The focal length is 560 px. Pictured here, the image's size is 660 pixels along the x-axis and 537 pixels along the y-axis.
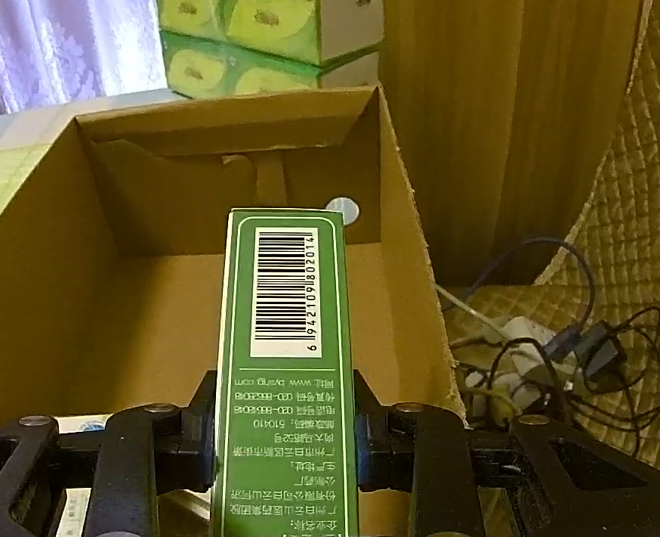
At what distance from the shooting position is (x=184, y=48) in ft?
1.973

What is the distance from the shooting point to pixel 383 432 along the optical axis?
103 mm

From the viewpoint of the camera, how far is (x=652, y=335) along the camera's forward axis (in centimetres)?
63.4

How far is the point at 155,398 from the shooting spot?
0.336m

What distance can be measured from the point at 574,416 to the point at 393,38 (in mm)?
533

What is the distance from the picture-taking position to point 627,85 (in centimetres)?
75.6

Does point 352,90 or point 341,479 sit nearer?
point 341,479

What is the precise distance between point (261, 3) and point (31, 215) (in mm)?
308

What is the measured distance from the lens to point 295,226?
5.32 inches

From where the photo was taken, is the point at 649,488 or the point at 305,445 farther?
the point at 305,445

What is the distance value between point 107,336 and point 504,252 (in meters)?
0.735

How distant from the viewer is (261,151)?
0.372 metres

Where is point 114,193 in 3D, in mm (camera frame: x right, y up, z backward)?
(-157, 55, -390)

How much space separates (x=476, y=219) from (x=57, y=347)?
71.0cm

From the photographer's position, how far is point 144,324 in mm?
380

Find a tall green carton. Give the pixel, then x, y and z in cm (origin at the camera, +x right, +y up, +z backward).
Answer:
(281, 375), at (-1.0, -2.2, -11.3)

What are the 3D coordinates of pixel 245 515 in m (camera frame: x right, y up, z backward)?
(-0.015, -0.046, -0.097)

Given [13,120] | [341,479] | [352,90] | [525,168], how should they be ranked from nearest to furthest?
[341,479] < [352,90] < [13,120] < [525,168]
